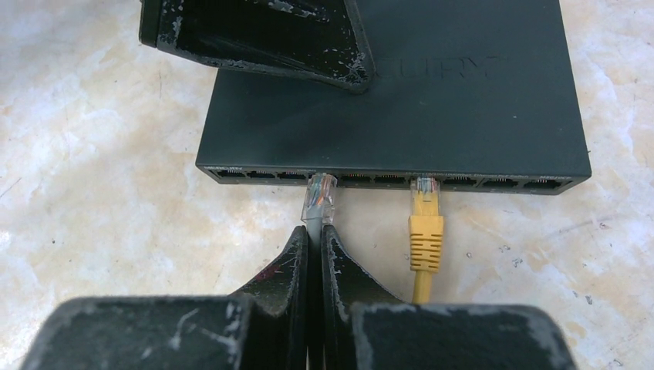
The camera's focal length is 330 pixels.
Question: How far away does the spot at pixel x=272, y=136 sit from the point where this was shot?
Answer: Roughly 148 millimetres

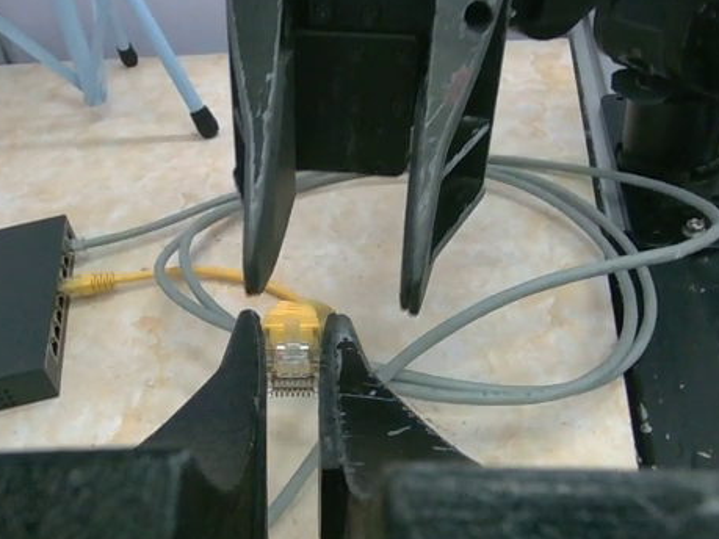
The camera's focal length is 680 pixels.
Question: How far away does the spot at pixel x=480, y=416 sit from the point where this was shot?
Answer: Roughly 349 millimetres

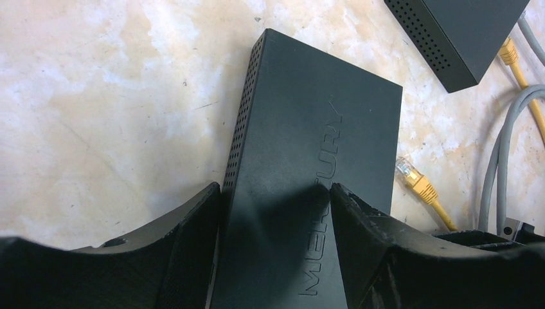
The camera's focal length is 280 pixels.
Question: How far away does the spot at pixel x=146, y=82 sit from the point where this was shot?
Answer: Roughly 145 millimetres

